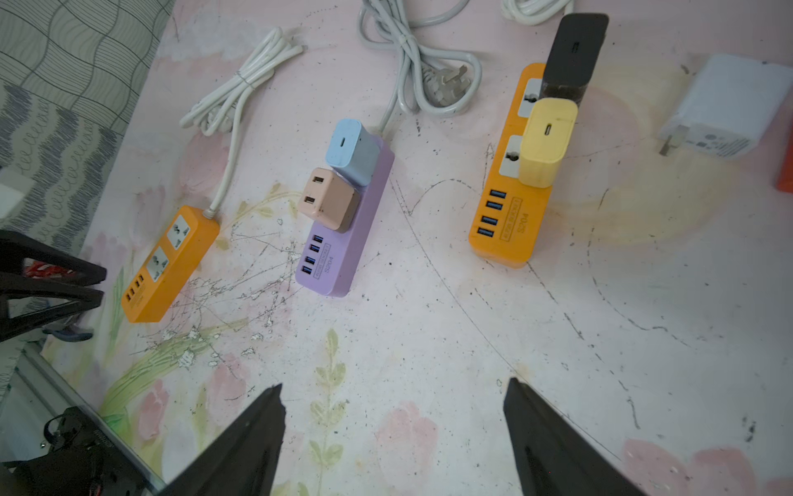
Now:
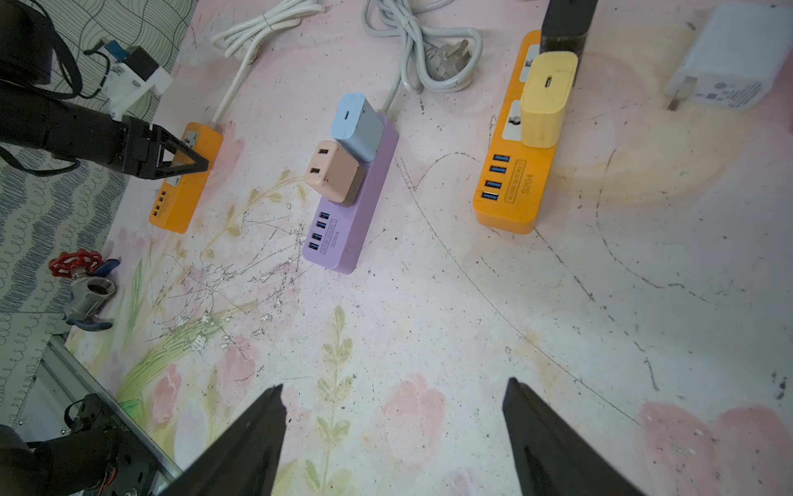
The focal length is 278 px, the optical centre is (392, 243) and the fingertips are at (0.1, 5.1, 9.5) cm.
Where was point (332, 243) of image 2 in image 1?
[326, 268]
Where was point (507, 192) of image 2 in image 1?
[503, 230]
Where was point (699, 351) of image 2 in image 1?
[678, 393]
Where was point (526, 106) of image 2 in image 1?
[526, 153]
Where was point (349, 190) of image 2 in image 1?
[344, 217]
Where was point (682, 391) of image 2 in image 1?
[661, 430]
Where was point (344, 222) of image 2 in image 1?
[338, 248]
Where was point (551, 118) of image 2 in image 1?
[550, 166]
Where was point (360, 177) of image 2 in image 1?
[355, 203]
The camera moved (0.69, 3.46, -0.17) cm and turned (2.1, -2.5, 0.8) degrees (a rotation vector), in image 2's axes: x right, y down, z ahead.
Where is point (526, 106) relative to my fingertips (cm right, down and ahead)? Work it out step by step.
Same point in image 1: (526, 153)
Lens distortion: small
With the camera's turn undone = (526, 153) rotated by (-2.1, 2.5, -0.8) degrees = (538, 160)
Shift in y = 160 − 106 = 54 px
Pixels from centre = 160 − 243 = -83 px
Depth = (focal length × move down − pixels from centre × move ahead) ÷ shift = (278 × 3.46 − (-83) × (-0.17)) ÷ 54 = (961.88 − 14.11) ÷ 54 = 947.77 ÷ 54 = 17.6 cm
Right of the camera ≈ 8.5 cm
Down from the camera ≈ -8.1 cm
From the fingertips = (right, down, depth) − fingertips = (8.5, -8.1, 17.6) − (0.1, 5.1, 9.5) = (8.4, -13.2, 8.1) cm
Between the fingers? no
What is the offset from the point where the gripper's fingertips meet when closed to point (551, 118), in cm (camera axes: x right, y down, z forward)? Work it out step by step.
Same point in image 1: (550, 166)
Lens distortion: small
With the camera's turn undone = (550, 166) rotated by (-2.1, 2.5, -0.8) degrees = (564, 173)
Shift in y = 173 − 118 = 55 px
Pixels from centre = 173 − 243 = -70 px
Depth = (focal length × move down − pixels from centre × move ahead) ÷ shift = (278 × 3.46 − (-70) × (-0.17)) ÷ 55 = (961.88 − 11.9) ÷ 55 = 949.98 ÷ 55 = 17.3 cm
Right of the camera ≈ 9.9 cm
Down from the camera ≈ -7.3 cm
From the fingertips = (right, down, depth) − fingertips = (9.9, -7.3, 17.3) − (0.1, 5.1, 9.5) = (9.8, -12.4, 7.8) cm
Between the fingers? no
